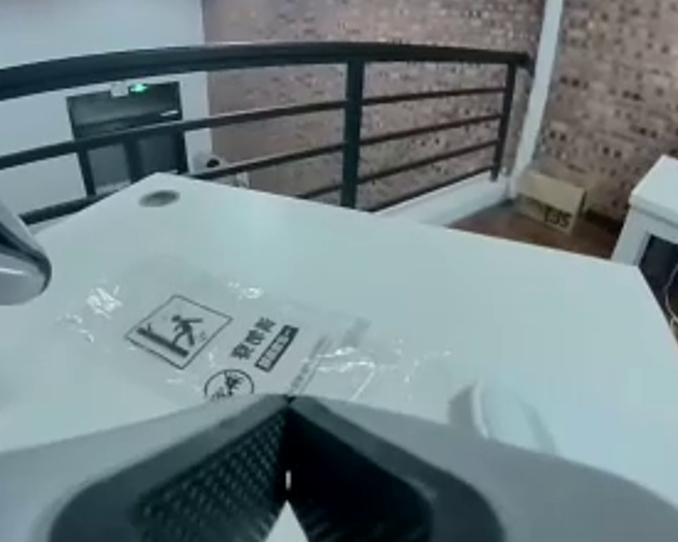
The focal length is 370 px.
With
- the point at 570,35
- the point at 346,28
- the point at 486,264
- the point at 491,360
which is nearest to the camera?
the point at 491,360

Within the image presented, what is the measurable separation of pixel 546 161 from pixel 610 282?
7.766ft

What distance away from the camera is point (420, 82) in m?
2.838

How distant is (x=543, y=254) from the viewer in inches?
18.69

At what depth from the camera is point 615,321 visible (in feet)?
1.219

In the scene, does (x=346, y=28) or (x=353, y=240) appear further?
(x=346, y=28)

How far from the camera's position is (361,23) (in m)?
3.012

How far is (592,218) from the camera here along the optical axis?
2.298m

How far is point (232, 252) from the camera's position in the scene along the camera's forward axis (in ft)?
1.456

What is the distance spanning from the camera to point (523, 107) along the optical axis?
230.9 cm

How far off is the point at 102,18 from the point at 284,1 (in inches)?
115.11

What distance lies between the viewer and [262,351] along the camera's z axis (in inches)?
12.59

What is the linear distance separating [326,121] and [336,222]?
145.46 inches

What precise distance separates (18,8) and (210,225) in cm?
585.2

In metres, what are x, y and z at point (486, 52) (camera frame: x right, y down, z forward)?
(0.867, -1.192, 1.828)

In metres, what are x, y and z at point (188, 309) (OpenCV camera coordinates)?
(-0.148, 0.041, 0.354)

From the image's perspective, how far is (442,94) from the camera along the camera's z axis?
1760 mm

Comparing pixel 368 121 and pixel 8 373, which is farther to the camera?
pixel 368 121

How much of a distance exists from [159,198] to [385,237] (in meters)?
0.365

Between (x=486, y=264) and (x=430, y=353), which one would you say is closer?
(x=430, y=353)

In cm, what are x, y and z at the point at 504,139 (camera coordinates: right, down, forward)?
(114.1, -86.1, 235.3)

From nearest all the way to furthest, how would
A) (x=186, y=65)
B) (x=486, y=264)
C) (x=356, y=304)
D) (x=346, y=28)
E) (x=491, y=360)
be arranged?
(x=491, y=360) → (x=356, y=304) → (x=486, y=264) → (x=186, y=65) → (x=346, y=28)

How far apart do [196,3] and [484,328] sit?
6788 mm
